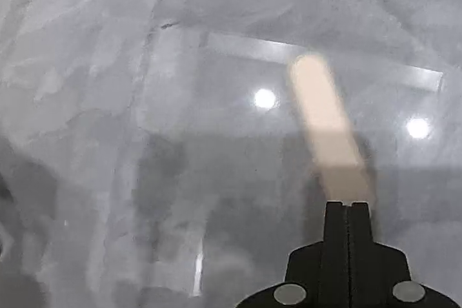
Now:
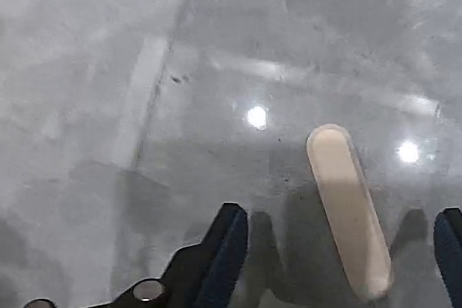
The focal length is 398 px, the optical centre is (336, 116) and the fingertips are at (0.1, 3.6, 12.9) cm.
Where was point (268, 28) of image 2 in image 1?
out of view
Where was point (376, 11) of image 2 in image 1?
out of view
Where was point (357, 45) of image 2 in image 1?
out of view
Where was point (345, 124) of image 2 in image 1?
[325, 56]
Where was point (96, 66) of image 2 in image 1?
[91, 24]
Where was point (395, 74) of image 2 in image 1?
[371, 7]
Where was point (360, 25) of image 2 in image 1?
out of view
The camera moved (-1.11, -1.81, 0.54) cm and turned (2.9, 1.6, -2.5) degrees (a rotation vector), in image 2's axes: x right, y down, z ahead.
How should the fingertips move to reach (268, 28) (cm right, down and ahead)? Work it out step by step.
Match in image 1: out of view, so can't triangulate
Depth ≈ 15.7 cm
Right of the camera = (x - centre x) × depth / focal length = (268 - 336) × 15.7 / 398 = -2.7 cm
Down from the camera = (y - centre y) × depth / focal length = (28 - 116) × 15.7 / 398 = -3.5 cm
Offset = (right, down, depth) - fingertips = (-2.7, -3.5, 15.7) - (0.1, 3.6, 12.9) = (-2.8, -7.1, 2.8) cm
Between the fingers? no
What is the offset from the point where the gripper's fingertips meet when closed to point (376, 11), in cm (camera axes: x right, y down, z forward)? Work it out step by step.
Match in image 1: out of view, so can't triangulate
Depth ≈ 15.6 cm
Right of the camera ≈ 1.6 cm
Down from the camera ≈ -4.3 cm
Offset = (right, down, depth) - fingertips = (1.6, -4.3, 15.6) - (0.1, 3.6, 12.9) = (1.5, -7.9, 2.7) cm
Between the fingers? no
